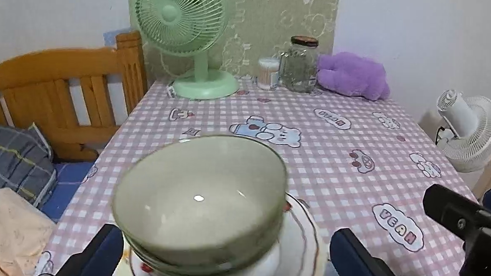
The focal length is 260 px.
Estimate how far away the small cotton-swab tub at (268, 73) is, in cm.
66.6
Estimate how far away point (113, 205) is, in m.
0.163
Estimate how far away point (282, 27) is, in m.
0.638
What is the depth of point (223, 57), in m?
0.703
